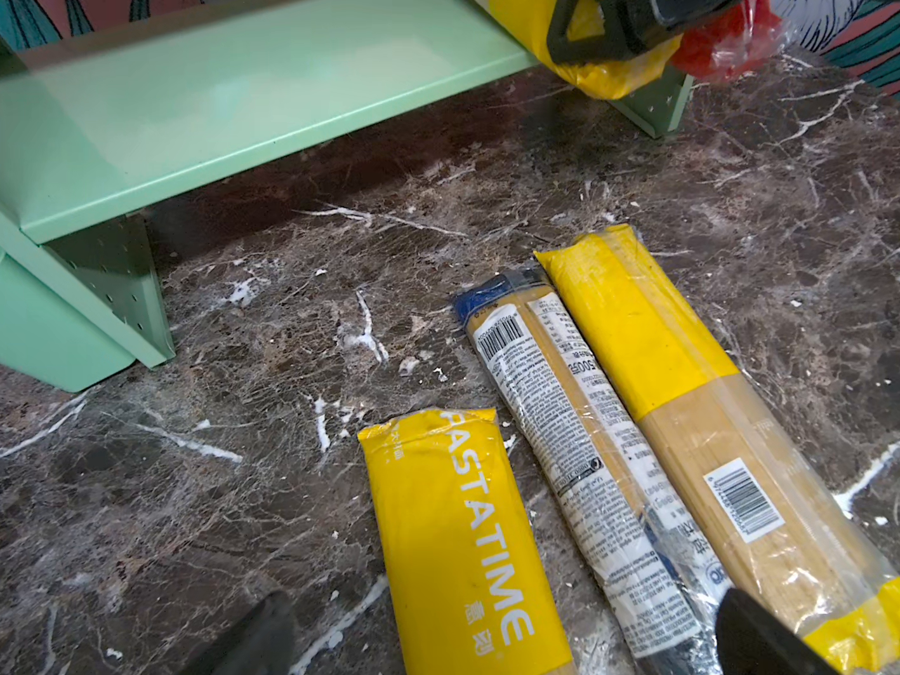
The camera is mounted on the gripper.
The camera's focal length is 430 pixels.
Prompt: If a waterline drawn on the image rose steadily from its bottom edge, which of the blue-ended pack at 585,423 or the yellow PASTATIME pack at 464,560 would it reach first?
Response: The yellow PASTATIME pack

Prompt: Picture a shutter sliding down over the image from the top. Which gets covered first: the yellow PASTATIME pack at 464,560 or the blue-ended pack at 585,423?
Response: The blue-ended pack

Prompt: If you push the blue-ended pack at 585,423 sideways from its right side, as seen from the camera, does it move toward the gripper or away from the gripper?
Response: Toward the gripper

